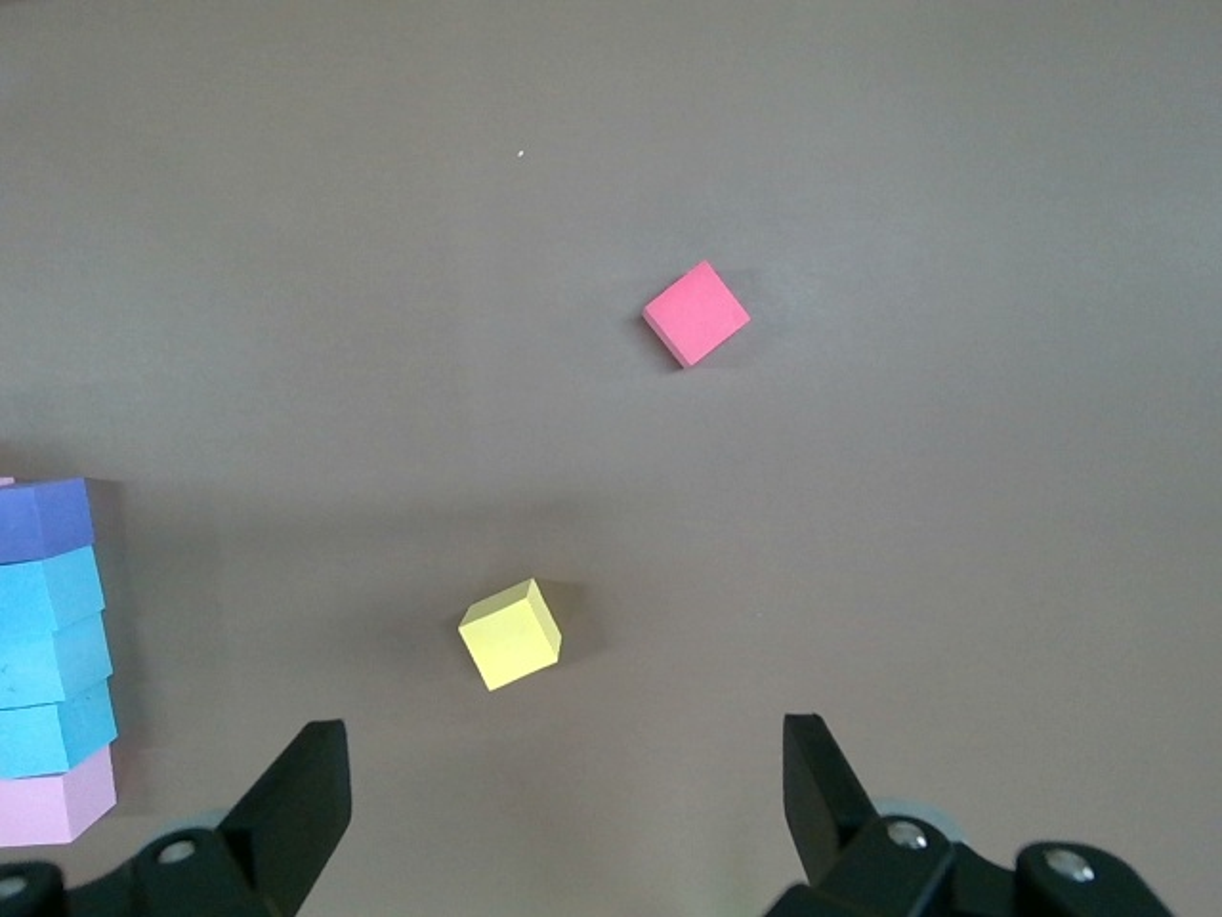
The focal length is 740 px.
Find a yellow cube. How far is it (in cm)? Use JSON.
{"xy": [510, 635], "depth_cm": 59.8}
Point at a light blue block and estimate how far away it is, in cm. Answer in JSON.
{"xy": [48, 736], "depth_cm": 60.6}
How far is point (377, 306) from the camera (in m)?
0.628
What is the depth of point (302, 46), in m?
0.604
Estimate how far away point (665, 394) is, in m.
0.635
